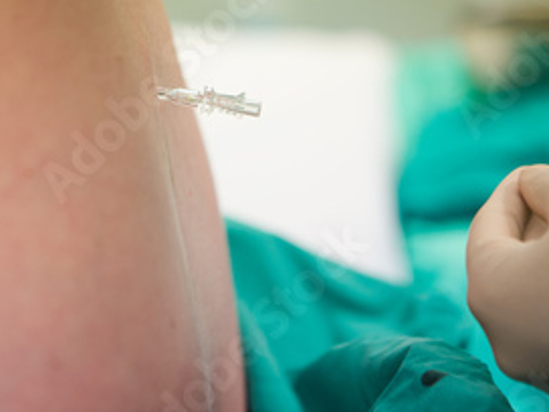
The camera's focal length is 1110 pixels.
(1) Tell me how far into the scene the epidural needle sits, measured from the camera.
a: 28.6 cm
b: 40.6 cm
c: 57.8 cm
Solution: b
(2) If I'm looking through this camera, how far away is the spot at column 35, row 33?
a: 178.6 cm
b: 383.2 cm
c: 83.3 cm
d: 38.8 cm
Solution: d
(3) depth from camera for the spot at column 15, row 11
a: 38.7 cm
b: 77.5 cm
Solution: a
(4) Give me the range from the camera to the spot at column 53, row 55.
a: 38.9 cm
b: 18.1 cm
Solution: a
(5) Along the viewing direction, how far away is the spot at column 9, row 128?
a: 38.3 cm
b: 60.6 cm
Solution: a
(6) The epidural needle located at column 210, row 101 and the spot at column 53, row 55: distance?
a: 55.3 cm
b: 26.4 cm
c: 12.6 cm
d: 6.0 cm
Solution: d
